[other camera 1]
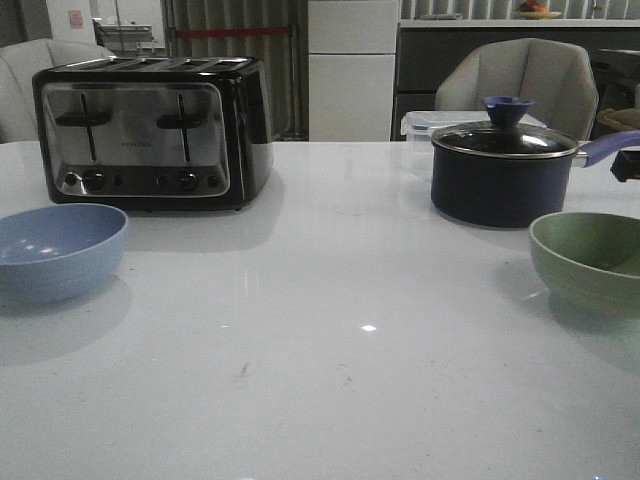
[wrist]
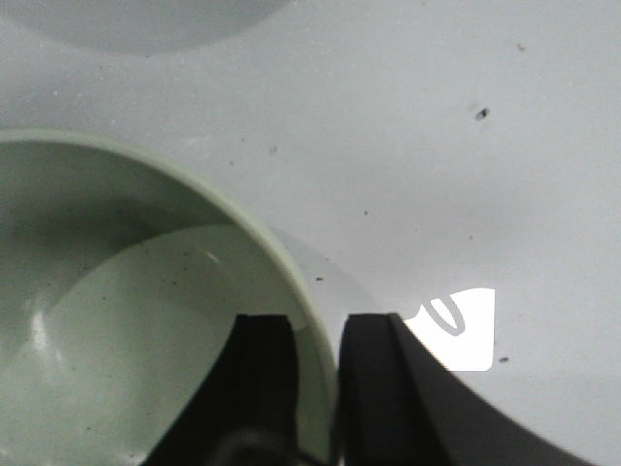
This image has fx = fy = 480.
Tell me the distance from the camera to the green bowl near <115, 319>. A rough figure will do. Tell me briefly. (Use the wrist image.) Approximately 159 mm.
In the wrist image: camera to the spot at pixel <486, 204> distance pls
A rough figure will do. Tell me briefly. 160 mm from the camera.
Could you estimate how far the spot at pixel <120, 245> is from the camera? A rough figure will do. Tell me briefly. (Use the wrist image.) Around 156 mm.
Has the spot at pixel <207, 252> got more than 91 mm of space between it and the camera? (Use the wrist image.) Yes
